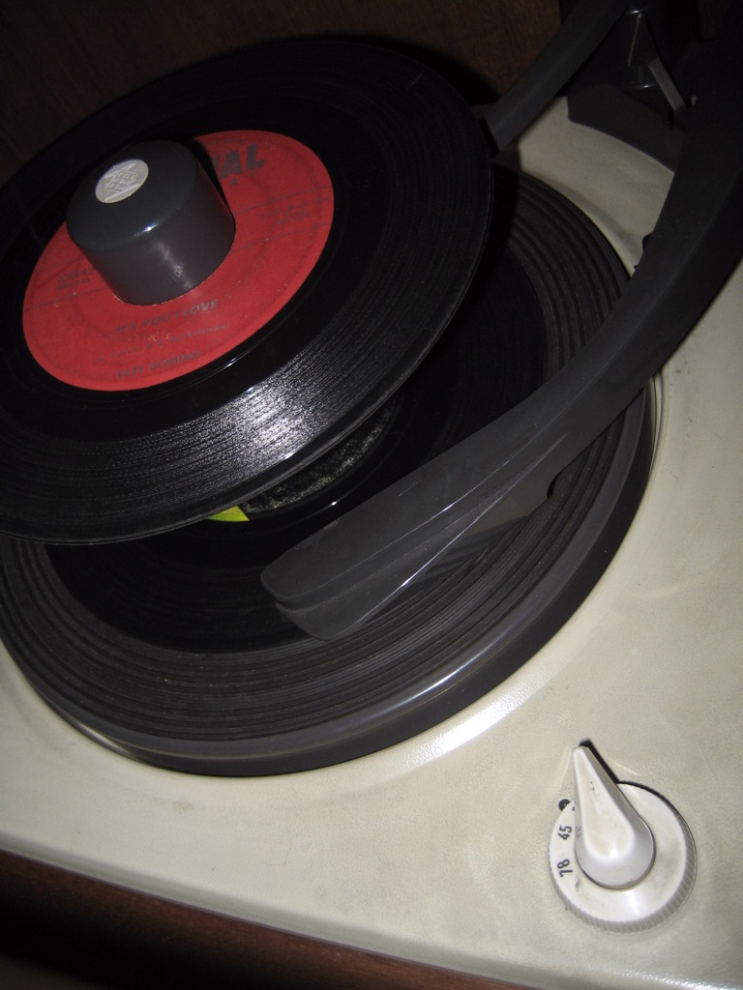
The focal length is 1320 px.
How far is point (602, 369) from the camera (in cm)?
29.6
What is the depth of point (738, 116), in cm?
30.8
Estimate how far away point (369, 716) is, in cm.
30.7
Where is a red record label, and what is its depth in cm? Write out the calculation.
Pixel: (204, 312)
Edges: (44, 368), (329, 181)
Apparent size = √((329 - 44)² + (368 - 181)²) = 341 px
Physical size ≈ 8.9 cm
Distance from the camera = focal length · physical size / apparent size = 1320 · 8.9 / 341 = 34.5 cm
